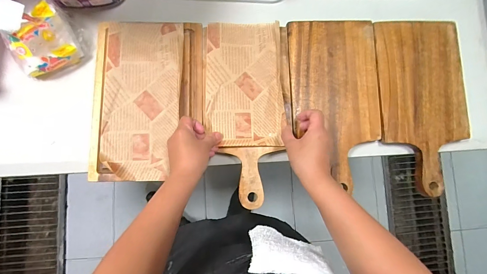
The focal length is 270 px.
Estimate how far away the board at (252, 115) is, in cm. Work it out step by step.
Opposite edges: (247, 24), (247, 209)
Actual span ~ 34.8 cm
Apparent span = 209 - 24 = 185 px
Depth = focal length * actual span / apparent span = 270 * 34.8 / 185 = 50.8 cm
